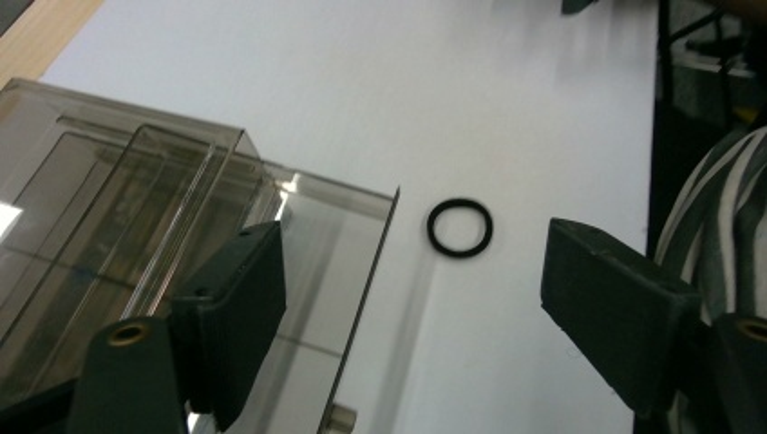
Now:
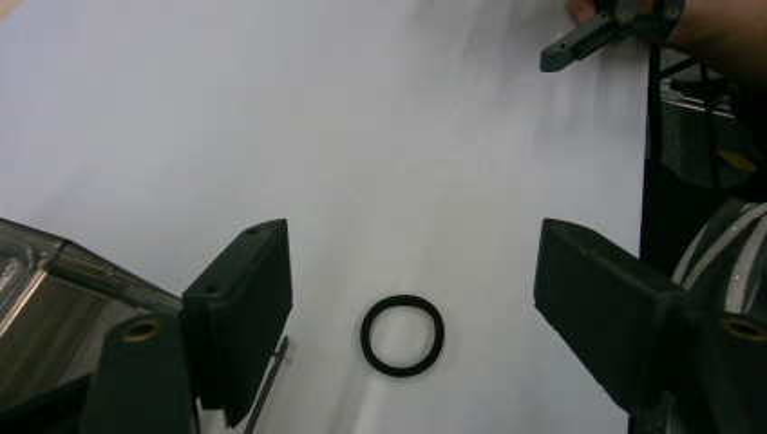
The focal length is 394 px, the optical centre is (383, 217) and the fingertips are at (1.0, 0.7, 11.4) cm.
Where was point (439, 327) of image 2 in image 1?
[489, 222]
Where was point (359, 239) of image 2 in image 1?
[418, 159]
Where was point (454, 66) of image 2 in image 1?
[485, 19]
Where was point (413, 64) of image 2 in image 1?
[449, 19]
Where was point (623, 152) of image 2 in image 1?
[634, 85]
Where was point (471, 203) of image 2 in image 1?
[507, 129]
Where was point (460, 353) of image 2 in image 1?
[506, 240]
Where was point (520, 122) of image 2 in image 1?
[543, 62]
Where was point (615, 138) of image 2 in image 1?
[627, 73]
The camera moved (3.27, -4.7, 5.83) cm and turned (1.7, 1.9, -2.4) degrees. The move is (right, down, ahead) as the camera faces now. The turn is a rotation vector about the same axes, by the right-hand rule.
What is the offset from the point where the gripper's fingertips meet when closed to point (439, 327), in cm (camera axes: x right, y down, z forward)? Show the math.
Match in image 1: (489, 222)
Lens distortion: small
Corrected for the turn = (489, 222) rotated by (-1.7, -1.9, 2.4) degrees = (475, 238)
Shift in y = 238 - 327 = -89 px
Pixels from centre = 238 - 217 = 21 px
Depth = (focal length · move down - pixels from centre · move ahead) / shift = (394 · (-4.7) - 21 · 5.83) / (-89) = (-1851.8 - 122.43) / (-89) = -1974.23 / (-89) = 22.2 cm
Right of the camera = (x - centre x) · depth / focal length = (439 - 383) · 22.2 / 394 = 3.2 cm
Down from the camera = (y - centre y) · depth / focal length = (327 - 217) · 22.2 / 394 = 6.2 cm
From the fingertips = (right, down, depth) - fingertips = (3.2, 6.2, 22.2) - (1.0, 0.7, 11.4) = (2.2, 5.5, 10.8) cm
Between the fingers? no
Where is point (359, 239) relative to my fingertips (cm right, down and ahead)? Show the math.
Match in image 1: (418, 159)
Lens distortion: small
Corrected for the turn = (418, 159) rotated by (-1.7, -1.9, 2.4) degrees = (407, 172)
Shift in y = 172 - 239 = -67 px
Pixels from centre = 172 - 217 = -45 px
Depth = (focal length · move down - pixels from centre · move ahead) / shift = (394 · (-4.7) - (-45) · 5.83) / (-67) = (-1851.8 - (-262.35)) / (-67) = -1589.45 / (-67) = 23.7 cm
Right of the camera = (x - centre x) · depth / focal length = (359 - 383) · 23.7 / 394 = -1.4 cm
Down from the camera = (y - centre y) · depth / focal length = (239 - 217) · 23.7 / 394 = 1.3 cm
From the fingertips = (right, down, depth) - fingertips = (-1.4, 1.3, 23.7) - (1.0, 0.7, 11.4) = (-2.4, 0.6, 12.3) cm
Between the fingers? no
